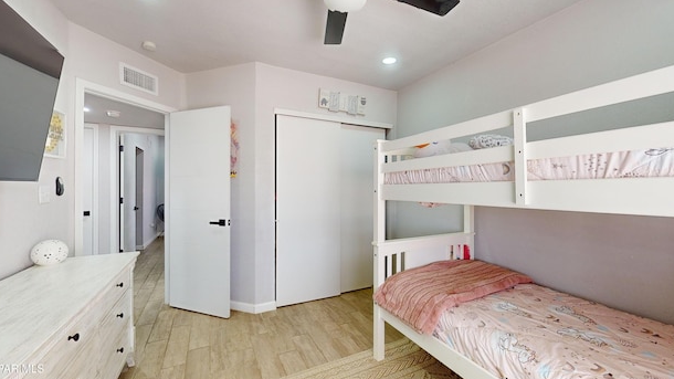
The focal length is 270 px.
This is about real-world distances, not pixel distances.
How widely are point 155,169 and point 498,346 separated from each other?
7276 millimetres

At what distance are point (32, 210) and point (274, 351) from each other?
1.76m

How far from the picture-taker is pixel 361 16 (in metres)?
1.90

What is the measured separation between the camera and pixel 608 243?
1.66m

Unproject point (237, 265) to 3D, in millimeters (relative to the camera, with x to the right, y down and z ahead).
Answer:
(-1005, 764, 2705)

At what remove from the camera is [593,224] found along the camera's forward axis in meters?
1.72

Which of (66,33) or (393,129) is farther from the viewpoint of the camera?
(393,129)

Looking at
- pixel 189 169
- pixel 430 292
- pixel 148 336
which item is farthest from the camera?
pixel 189 169

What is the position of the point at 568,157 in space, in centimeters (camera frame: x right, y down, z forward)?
(87, -12, 104)

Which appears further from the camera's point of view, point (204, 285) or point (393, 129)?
point (393, 129)

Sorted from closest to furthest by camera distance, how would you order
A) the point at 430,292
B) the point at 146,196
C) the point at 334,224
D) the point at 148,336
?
1. the point at 430,292
2. the point at 148,336
3. the point at 334,224
4. the point at 146,196

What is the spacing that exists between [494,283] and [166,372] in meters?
2.24

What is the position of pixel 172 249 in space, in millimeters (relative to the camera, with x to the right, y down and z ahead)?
(-1641, 595, 2683)

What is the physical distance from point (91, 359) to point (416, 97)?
3.31 meters

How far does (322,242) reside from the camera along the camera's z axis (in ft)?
9.91

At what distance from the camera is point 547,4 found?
1809mm

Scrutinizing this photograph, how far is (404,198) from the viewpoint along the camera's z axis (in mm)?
1801

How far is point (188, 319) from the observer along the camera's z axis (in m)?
2.48

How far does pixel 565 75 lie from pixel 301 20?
1.86m

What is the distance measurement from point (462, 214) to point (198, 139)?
8.50ft

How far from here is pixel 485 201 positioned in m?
1.32

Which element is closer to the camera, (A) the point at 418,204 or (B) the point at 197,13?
(B) the point at 197,13

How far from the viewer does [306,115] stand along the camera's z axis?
2.85 meters
